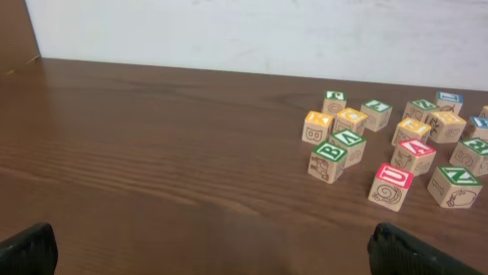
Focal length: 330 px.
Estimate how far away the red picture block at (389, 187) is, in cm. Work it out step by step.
Physical span ≈ 4.0 cm
Endpoints: (383, 206), (397, 168)
Apparent span = √((397 - 383)² + (206 - 168)²) = 40 px
Depth = focal length × physical span / apparent span = 330 × 4.0 / 40 = 33.0 cm
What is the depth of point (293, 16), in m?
0.555
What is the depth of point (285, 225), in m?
0.308
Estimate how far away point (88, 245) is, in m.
0.291
